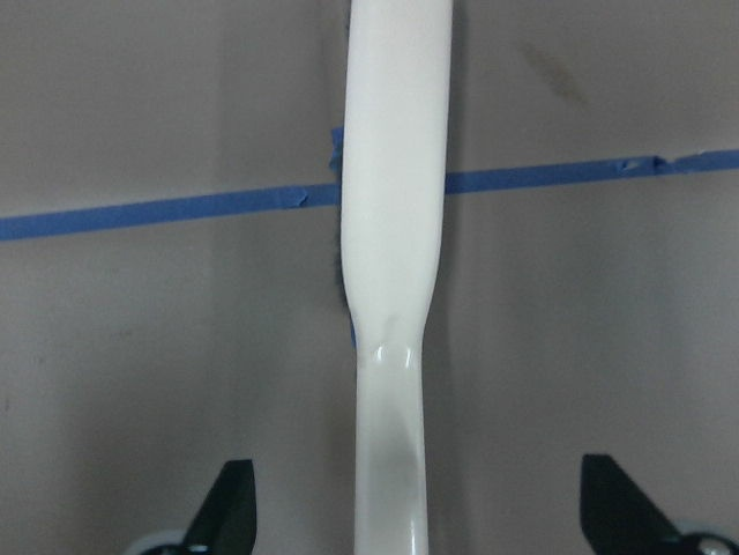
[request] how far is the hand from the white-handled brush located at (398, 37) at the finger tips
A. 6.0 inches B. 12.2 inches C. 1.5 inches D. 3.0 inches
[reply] A
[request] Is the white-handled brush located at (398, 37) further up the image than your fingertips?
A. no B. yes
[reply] B
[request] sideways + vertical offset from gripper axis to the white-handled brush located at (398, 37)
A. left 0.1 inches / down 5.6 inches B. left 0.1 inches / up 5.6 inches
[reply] B
